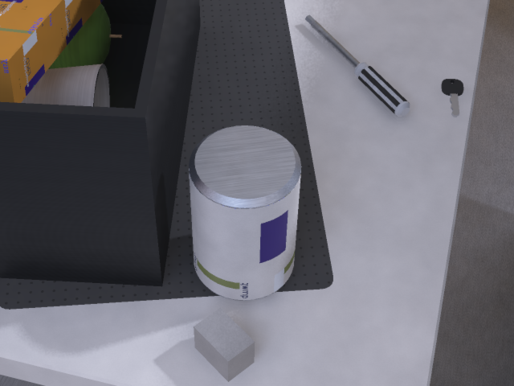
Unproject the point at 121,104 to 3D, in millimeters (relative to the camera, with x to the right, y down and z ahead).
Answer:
(-116, -76, 801)

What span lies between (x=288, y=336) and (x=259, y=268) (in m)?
0.054

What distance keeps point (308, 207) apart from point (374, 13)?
0.835 ft

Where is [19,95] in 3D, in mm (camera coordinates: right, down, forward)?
(-158, -65, 624)

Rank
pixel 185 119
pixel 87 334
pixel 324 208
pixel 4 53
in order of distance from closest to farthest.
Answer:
pixel 4 53, pixel 87 334, pixel 324 208, pixel 185 119

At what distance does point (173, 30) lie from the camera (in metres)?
0.666

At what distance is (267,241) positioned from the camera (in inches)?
24.49

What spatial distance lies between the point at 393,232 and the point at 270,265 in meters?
0.122

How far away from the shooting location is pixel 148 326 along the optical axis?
2.155 feet

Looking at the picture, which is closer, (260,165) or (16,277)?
(260,165)

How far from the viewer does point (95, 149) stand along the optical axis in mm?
574

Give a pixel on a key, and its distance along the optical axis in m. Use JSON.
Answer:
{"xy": [453, 91], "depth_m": 0.819}

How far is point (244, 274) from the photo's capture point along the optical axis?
2.112ft

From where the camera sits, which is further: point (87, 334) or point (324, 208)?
point (324, 208)

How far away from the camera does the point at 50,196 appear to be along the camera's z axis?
0.610 m

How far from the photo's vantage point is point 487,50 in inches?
88.99

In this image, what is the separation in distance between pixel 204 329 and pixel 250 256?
2.28 inches

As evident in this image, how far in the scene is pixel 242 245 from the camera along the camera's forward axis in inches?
24.40

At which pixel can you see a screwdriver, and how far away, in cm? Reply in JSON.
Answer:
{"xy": [367, 75], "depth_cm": 81.4}
